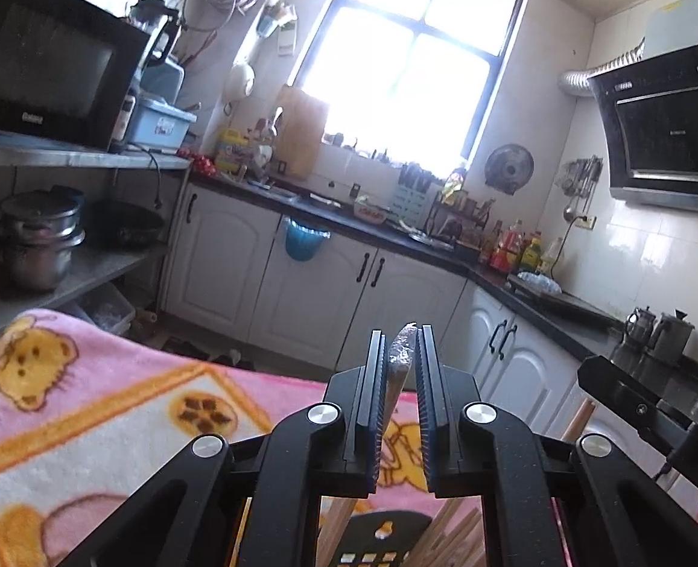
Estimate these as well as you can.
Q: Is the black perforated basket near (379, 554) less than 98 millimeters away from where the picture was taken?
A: No.
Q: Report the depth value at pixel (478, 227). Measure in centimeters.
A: I'd say 191.5 centimeters.
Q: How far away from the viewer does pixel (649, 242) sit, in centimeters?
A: It's roughly 113.8 centimeters from the lens.
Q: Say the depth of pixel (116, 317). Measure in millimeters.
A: The camera is 1024 millimeters from pixel (116, 317).
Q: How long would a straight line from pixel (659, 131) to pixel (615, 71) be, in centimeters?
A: Roughly 31.0 centimeters in a straight line.
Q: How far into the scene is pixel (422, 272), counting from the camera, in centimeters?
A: Somewhere near 151.7 centimeters.
